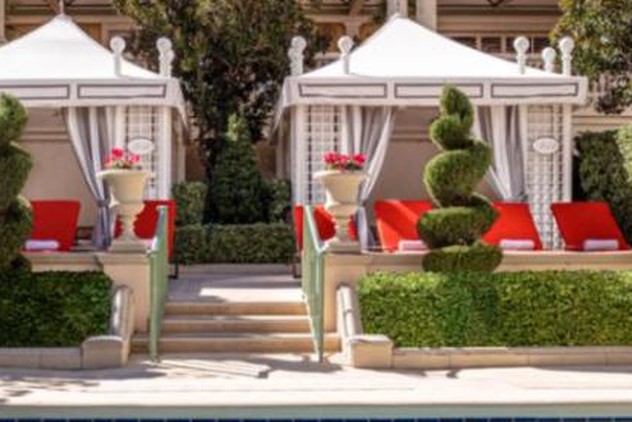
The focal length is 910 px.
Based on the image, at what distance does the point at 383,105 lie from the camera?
42.2ft

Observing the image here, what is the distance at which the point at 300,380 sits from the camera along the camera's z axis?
7.16m

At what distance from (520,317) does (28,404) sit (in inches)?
177

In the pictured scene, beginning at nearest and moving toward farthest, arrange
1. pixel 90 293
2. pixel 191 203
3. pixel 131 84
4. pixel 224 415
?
pixel 224 415, pixel 90 293, pixel 131 84, pixel 191 203

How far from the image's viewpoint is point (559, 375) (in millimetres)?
7776

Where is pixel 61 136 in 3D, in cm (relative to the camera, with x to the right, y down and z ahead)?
(-464, -136, 1616)

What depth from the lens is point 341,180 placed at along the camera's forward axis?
8778mm

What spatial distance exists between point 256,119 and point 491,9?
13296 millimetres

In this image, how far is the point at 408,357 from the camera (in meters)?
8.09

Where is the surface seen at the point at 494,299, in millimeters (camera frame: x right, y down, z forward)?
(1548, 775, 8433)

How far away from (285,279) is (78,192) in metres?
5.66

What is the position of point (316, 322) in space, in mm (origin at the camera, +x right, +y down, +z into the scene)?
(-18, 980, 8196)

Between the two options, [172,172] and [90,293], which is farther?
[172,172]

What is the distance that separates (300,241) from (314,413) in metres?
5.82

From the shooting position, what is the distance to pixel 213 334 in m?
8.79

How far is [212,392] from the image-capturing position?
21.4ft

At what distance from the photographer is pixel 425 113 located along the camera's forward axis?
55.6ft

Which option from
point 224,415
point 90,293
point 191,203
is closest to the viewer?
point 224,415

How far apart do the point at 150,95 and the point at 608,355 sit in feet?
21.8

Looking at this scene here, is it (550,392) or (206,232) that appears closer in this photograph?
(550,392)

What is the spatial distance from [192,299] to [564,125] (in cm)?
639

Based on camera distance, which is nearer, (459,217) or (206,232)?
(459,217)

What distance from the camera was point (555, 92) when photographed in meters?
12.9
